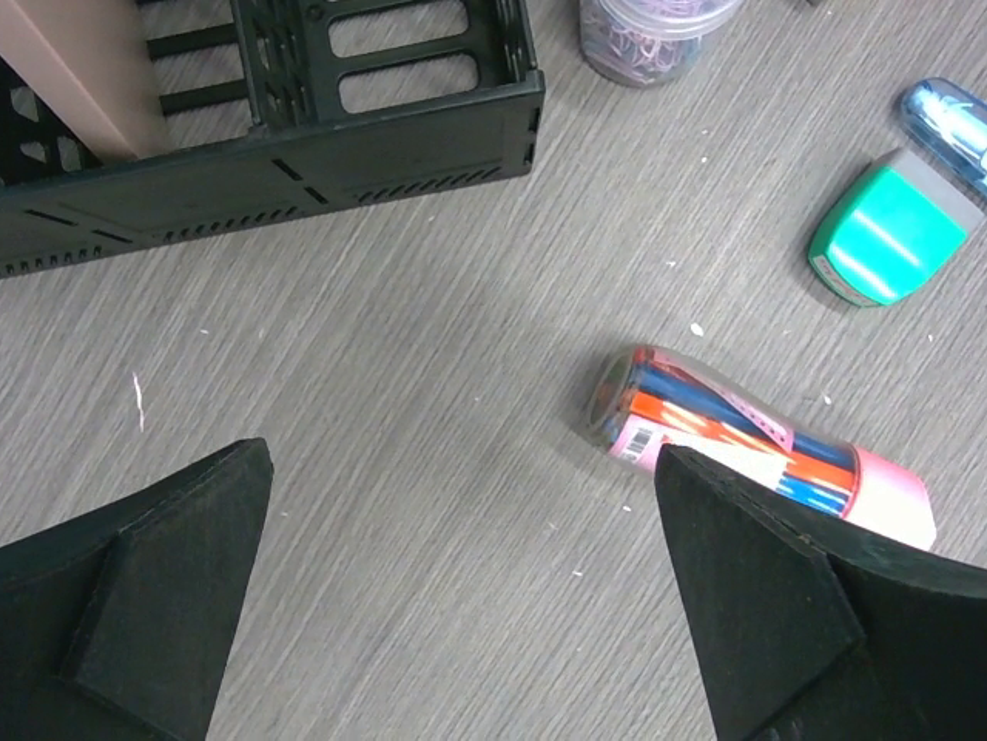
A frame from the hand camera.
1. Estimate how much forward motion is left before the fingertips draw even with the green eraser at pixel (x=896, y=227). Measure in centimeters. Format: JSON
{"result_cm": 12.3}
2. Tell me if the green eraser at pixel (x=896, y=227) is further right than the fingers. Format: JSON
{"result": true}
